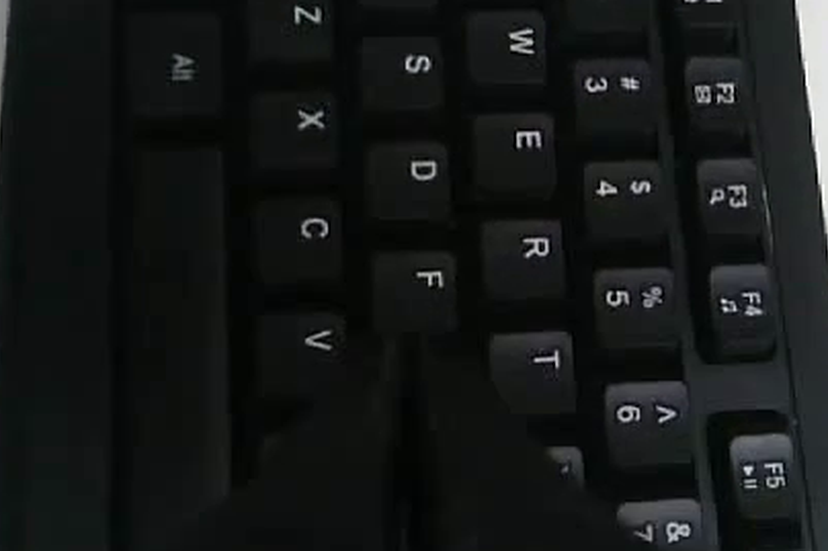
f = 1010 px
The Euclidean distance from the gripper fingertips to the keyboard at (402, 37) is 8.1 cm.
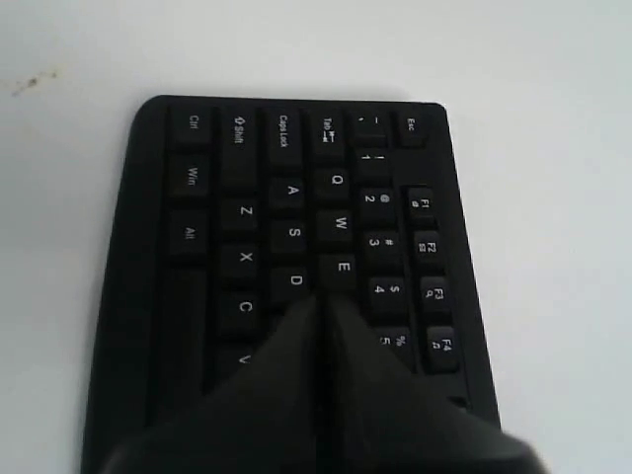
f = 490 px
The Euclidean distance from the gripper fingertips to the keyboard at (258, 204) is 8.9 cm.
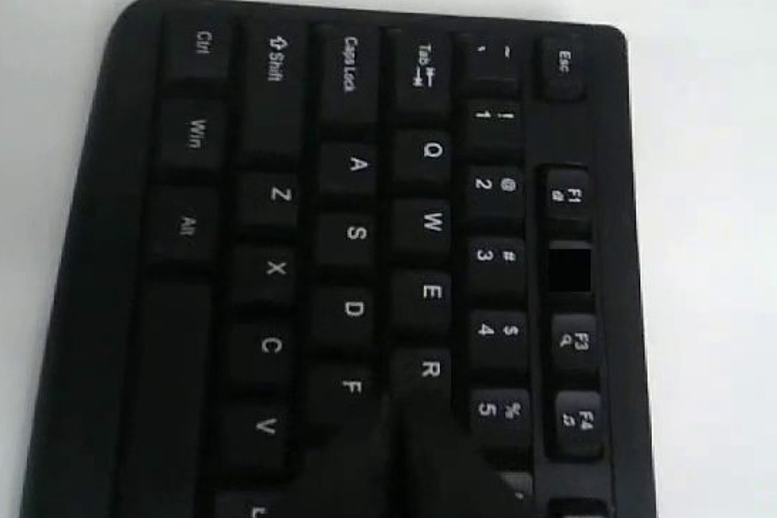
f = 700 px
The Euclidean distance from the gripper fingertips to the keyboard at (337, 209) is 7.6 cm.
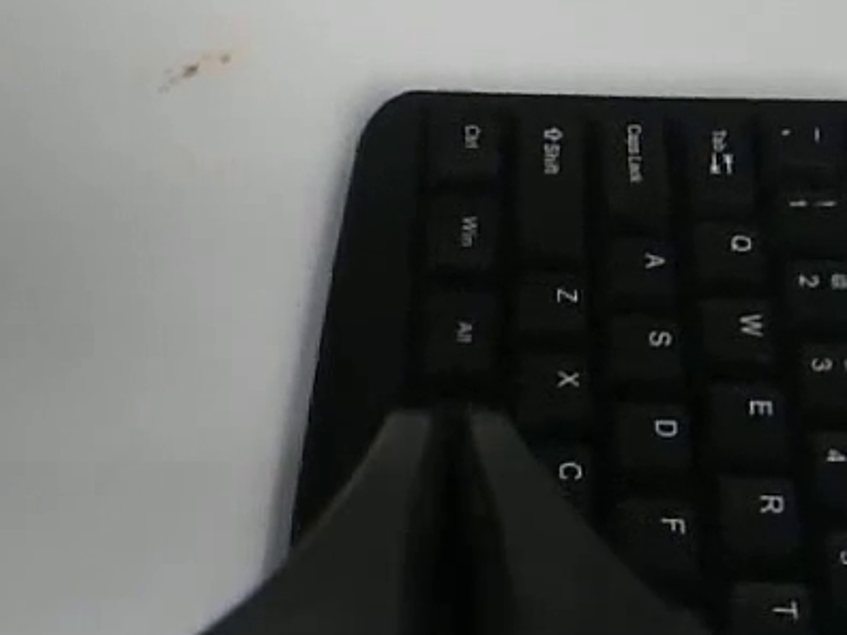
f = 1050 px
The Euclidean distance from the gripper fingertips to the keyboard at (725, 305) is 11.9 cm.
